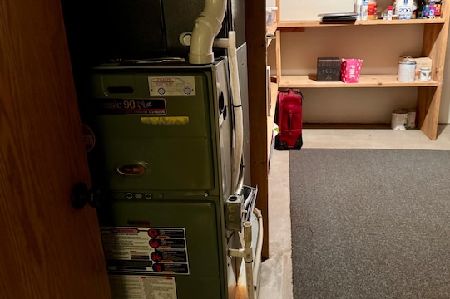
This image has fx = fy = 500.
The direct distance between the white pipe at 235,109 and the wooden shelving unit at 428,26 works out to 2.9 m.
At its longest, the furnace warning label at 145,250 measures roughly 0.3 m.
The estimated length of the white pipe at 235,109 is 0.6 m.
